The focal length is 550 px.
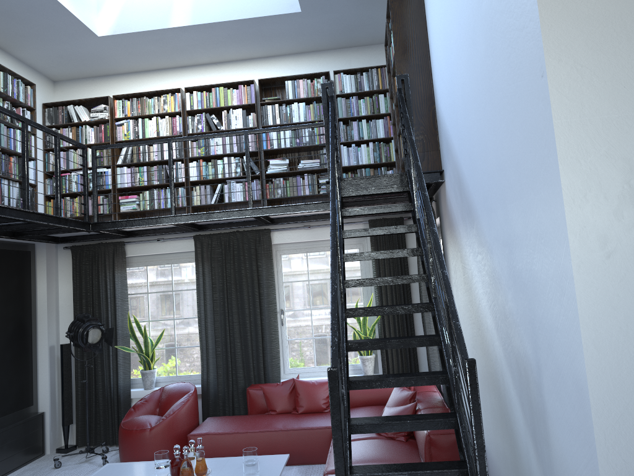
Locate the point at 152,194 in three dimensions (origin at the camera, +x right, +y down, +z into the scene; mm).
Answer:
(-1950, -249, 6507)

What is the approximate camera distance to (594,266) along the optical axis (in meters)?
1.78

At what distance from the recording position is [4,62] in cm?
610

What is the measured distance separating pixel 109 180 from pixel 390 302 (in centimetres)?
362

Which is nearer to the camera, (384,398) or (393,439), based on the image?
(393,439)

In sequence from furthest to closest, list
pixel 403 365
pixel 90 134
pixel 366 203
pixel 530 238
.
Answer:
pixel 90 134, pixel 403 365, pixel 366 203, pixel 530 238

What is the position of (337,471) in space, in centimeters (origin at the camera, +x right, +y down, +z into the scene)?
(8, 103, 221)

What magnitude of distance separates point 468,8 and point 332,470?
127 inches

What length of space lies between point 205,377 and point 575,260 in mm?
5345

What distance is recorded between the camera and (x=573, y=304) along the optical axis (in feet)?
5.93

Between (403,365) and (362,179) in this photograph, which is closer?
(362,179)

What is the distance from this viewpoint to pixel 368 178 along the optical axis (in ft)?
14.5

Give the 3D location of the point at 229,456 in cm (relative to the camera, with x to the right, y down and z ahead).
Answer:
(-84, 231, 527)

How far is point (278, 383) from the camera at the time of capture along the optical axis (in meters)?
5.91

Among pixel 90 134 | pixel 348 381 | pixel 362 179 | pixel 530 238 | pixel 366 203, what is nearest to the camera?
pixel 530 238

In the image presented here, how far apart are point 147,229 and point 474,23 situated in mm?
4882

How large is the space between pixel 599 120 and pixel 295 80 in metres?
5.11

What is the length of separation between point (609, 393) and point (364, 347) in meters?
1.52

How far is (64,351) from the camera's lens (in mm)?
6408

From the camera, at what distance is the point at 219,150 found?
6487 millimetres

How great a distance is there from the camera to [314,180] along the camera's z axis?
633 centimetres

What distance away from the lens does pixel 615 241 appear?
70.1 inches

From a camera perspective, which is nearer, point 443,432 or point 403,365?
point 443,432
